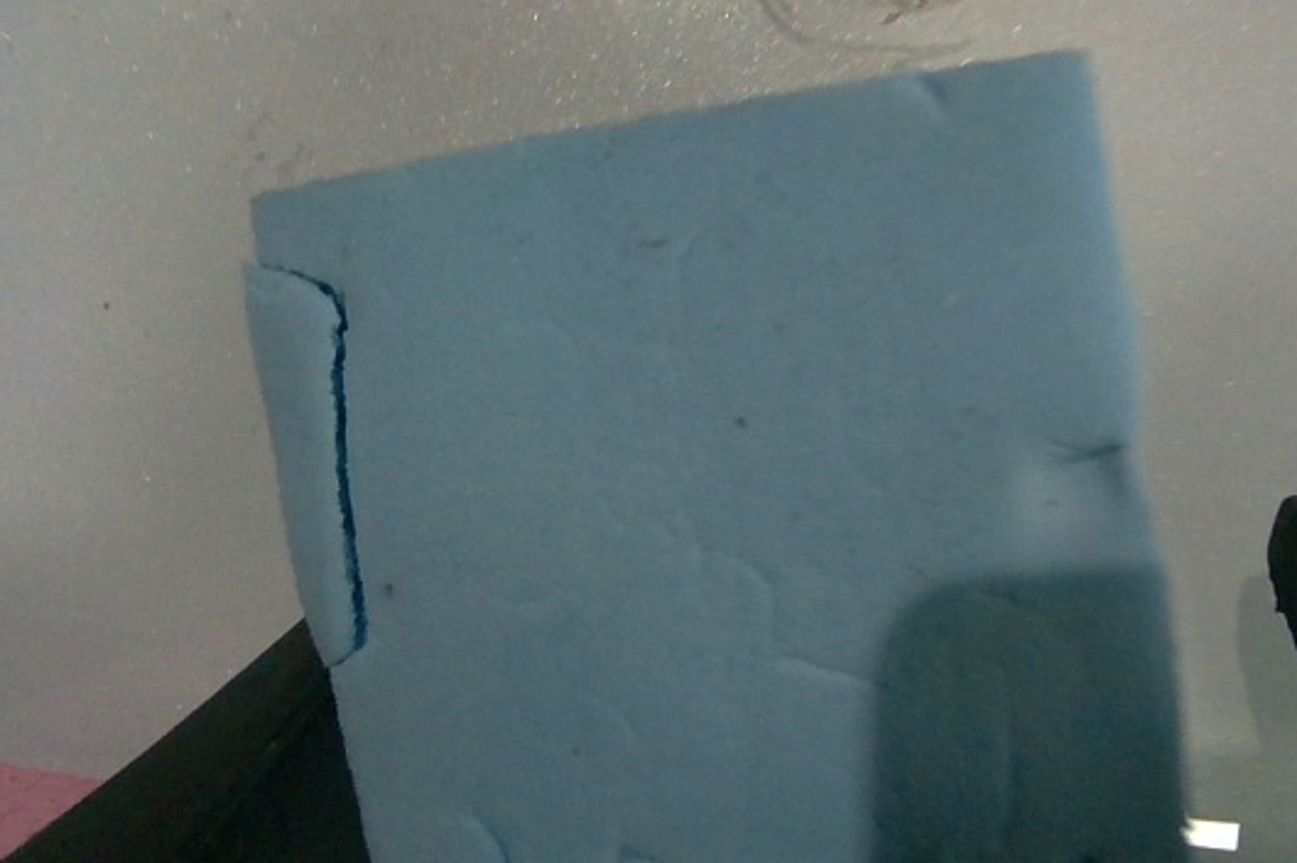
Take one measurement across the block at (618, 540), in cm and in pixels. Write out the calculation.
True span ≈ 5.8 cm
Edge pixels: (300, 586), (1136, 468)
Apparent span = √((1136 - 300)² + (586 - 468)²) = 844 px
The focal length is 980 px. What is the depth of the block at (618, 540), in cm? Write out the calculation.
Distance from the camera = focal length × true span / apparent span = 980 × 5.8 / 844 = 6.7 cm
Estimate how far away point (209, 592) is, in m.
0.135
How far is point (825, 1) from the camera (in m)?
0.128
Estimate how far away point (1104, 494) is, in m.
0.062
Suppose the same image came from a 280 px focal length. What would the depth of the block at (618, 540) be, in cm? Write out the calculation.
Distance from the camera = focal length × true span / apparent span = 280 × 5.8 / 844 = 1.9 cm
